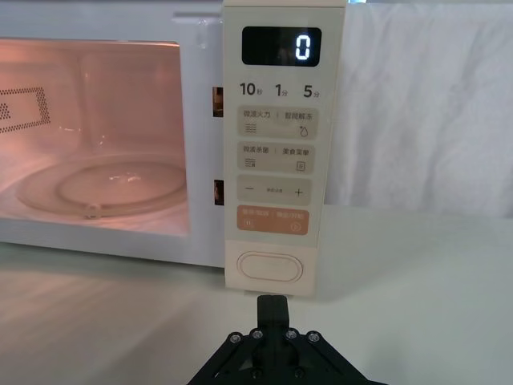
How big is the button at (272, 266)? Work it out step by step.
Real size: about 5.8 cm
Edge pixels: (237, 263), (302, 269)
Size in the image = sqrt((302 - 237)^2 + (269 - 263)^2) = 65 px
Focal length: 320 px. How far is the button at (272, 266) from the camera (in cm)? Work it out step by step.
Distance from the camera = focal length * real size / size in the image = 320 * 5.8 / 65 = 28.6 cm
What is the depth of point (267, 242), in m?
0.27
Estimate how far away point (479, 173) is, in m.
0.54
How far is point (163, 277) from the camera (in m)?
0.32
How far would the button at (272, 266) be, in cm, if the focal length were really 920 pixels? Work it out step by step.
Distance from the camera = focal length * real size / size in the image = 920 * 5.8 / 65 = 82.1 cm
